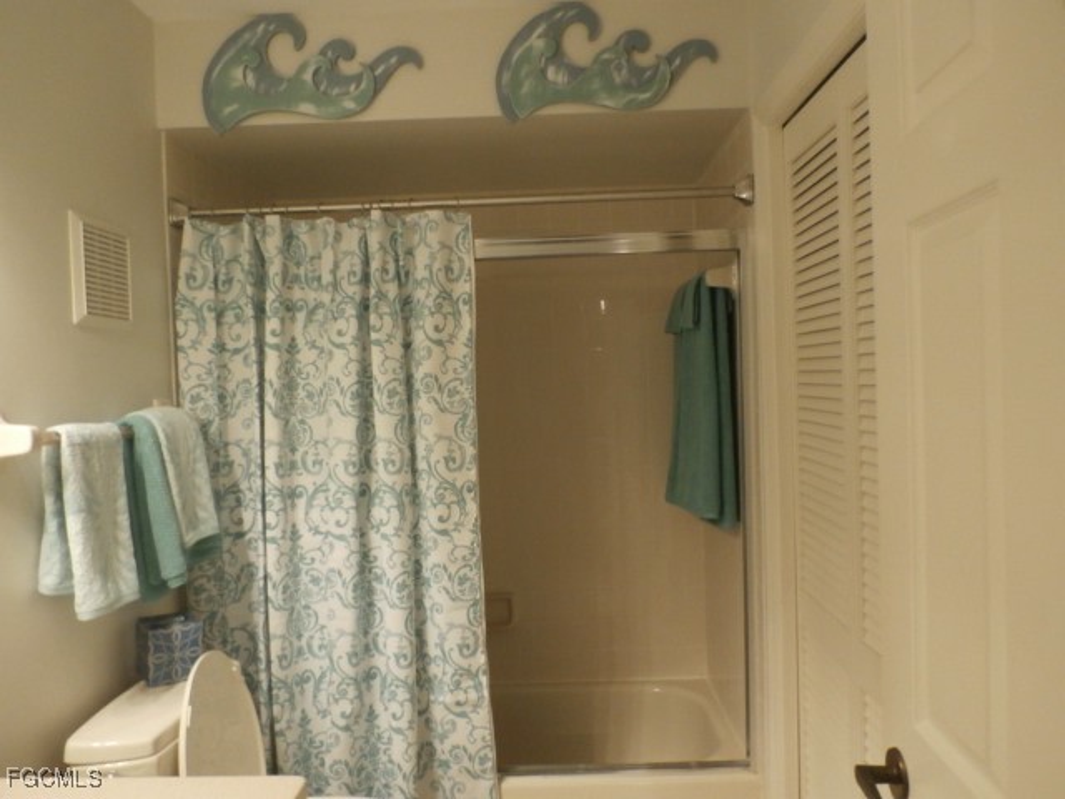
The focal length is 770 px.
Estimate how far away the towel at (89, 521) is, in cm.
151.4
